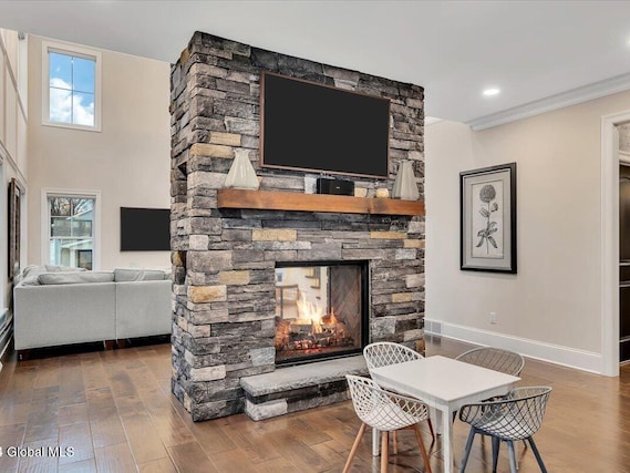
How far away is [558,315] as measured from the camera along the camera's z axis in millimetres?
4583

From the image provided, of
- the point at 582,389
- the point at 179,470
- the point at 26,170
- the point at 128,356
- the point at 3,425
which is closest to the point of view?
the point at 179,470

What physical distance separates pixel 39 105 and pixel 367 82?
21.4 feet

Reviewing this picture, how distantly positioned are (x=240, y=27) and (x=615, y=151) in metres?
3.57

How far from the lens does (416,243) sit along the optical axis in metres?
4.28

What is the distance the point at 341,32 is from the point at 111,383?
3453 mm

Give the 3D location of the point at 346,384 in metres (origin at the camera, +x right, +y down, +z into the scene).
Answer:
(0.24, 1.17, 3.50)

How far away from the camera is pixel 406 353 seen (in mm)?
3075

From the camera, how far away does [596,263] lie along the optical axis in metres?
4.27

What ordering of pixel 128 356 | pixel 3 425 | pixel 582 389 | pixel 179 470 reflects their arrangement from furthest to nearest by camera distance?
pixel 128 356 → pixel 582 389 → pixel 3 425 → pixel 179 470

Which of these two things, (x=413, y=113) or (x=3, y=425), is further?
(x=413, y=113)

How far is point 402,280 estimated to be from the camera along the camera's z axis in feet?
13.6

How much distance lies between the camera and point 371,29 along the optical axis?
3142 millimetres

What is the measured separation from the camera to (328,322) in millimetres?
4023

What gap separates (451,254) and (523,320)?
124 cm

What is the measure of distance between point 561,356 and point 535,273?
88cm

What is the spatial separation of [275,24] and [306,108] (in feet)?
2.35

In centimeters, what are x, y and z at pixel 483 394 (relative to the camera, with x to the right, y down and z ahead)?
(80, 75, 212)

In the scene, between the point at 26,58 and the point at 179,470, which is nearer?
the point at 179,470

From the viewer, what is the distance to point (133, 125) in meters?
8.51

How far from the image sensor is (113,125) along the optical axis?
832 centimetres

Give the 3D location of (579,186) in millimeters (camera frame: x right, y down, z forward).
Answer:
(2626, -495, 4423)

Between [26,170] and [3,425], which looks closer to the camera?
[3,425]
